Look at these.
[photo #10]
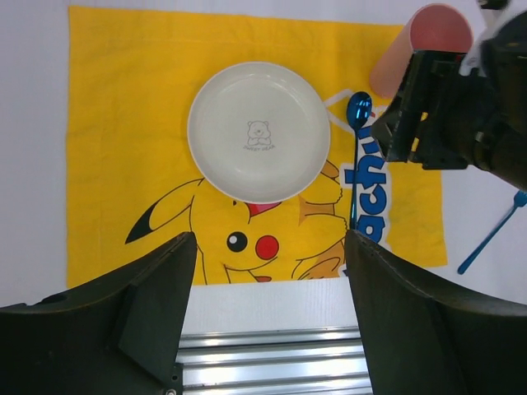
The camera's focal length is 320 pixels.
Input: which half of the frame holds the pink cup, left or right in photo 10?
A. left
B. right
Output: B
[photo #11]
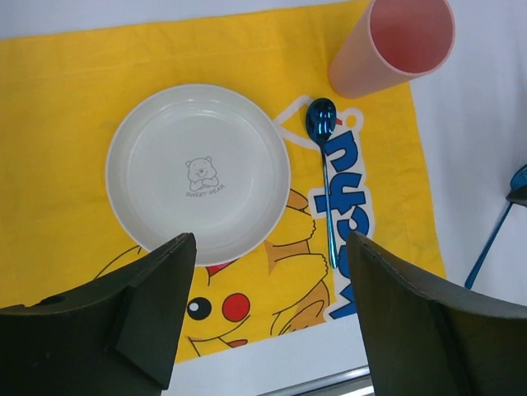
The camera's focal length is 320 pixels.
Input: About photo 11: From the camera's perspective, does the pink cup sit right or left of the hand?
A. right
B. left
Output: A
